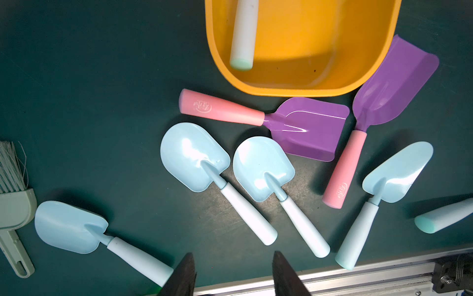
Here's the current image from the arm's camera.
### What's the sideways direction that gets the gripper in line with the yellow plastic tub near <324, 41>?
right

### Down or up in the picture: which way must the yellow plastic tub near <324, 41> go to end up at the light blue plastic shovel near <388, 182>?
down

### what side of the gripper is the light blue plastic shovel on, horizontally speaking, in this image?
right

